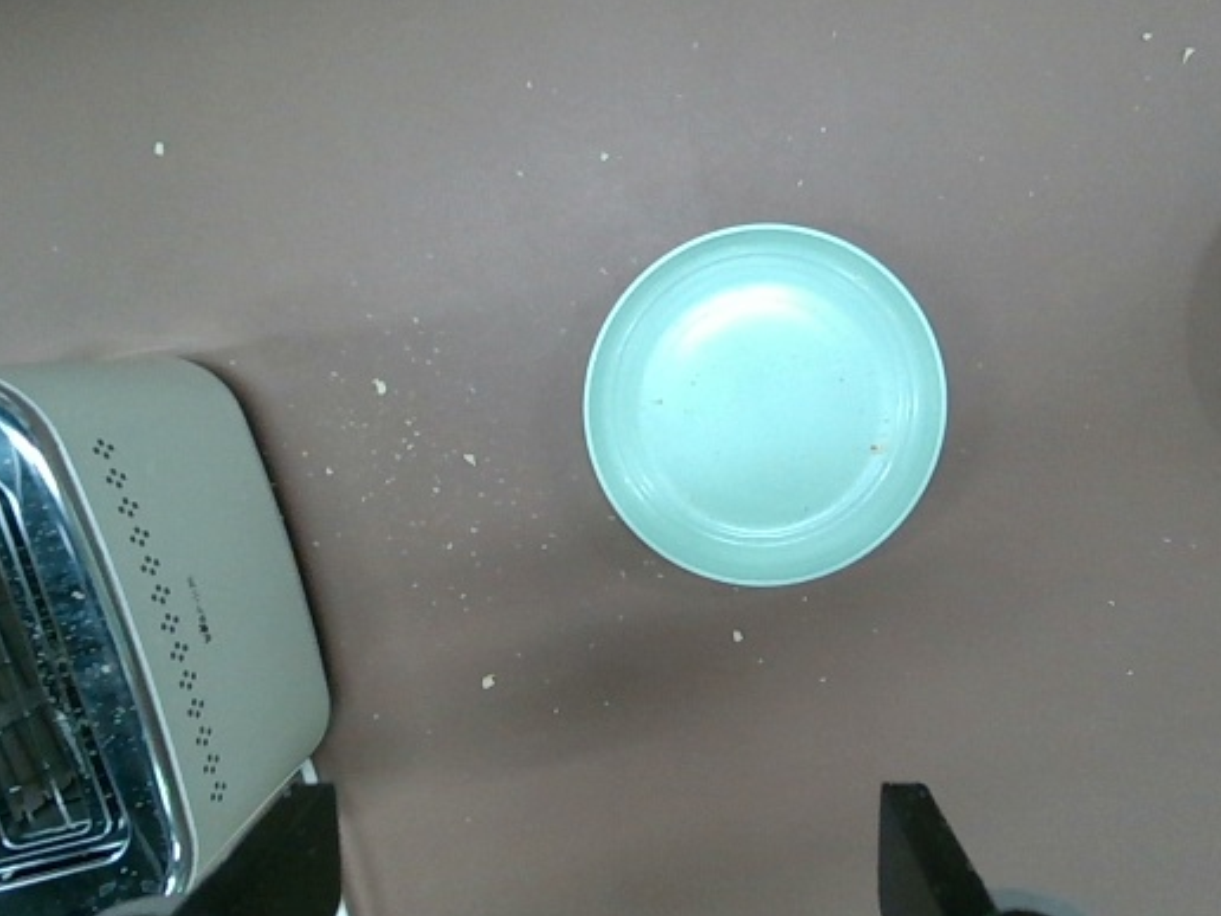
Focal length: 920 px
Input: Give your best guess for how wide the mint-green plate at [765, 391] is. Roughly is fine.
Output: 20cm
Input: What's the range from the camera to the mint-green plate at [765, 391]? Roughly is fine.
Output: 52cm
